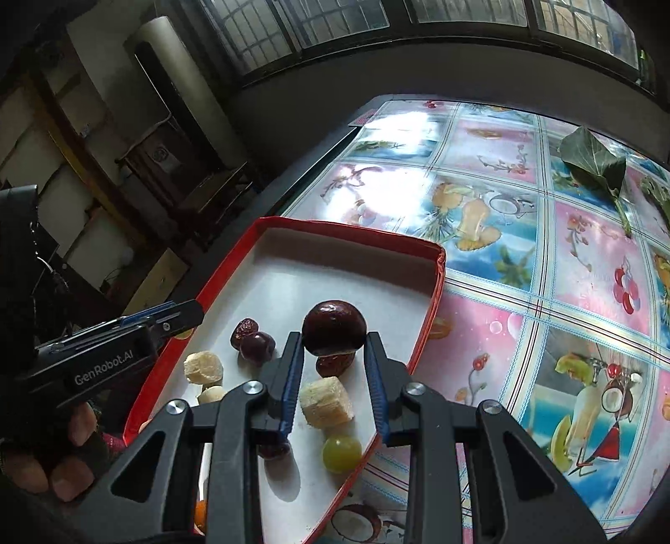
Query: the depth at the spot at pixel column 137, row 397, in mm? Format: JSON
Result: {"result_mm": 183}
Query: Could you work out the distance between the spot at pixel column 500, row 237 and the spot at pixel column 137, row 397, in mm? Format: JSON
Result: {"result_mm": 382}
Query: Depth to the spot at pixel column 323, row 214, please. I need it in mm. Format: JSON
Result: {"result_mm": 293}
